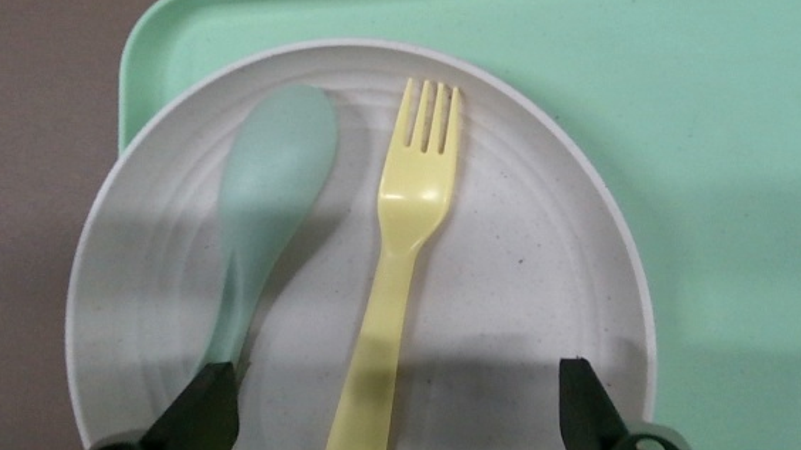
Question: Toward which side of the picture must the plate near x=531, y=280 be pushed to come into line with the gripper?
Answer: left

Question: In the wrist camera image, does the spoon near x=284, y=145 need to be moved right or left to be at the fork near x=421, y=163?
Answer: right

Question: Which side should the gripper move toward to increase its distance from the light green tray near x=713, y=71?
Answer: left

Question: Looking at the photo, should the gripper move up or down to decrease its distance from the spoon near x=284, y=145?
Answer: up

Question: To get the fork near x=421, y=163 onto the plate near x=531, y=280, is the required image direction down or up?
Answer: down

